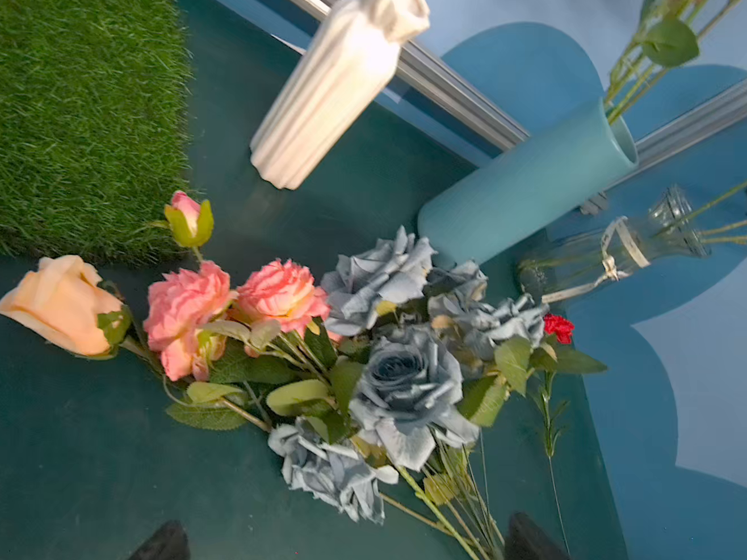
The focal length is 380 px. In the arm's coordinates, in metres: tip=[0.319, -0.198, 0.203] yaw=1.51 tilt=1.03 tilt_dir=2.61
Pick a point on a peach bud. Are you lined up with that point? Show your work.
Peach bud: pixel (60, 306)
Spot straight below the gripper: (158, 496)
Gap right in the image: about -0.072 m
Gap up in the image: about 0.087 m
Image right, in the arm's axes = (cos(yaw), sin(yaw)) = (cos(1.51), sin(1.51)) = (0.061, 0.998)
Image up, in the arm's axes = (-sin(yaw), cos(yaw)) = (-0.998, 0.061)
Move = gap right * image right + gap up * image up = -0.072 * (0.061, 0.998) + 0.087 * (-0.998, 0.061) = (-0.091, -0.067) m
Goal = tip + move = (0.319, -0.198) + (-0.091, -0.067) = (0.228, -0.265) m
Distance to move = sqrt((-0.091)^2 + (-0.067)^2) = 0.113 m
Lined up (within 0.02 m)? 0.113 >= 0.02, so no
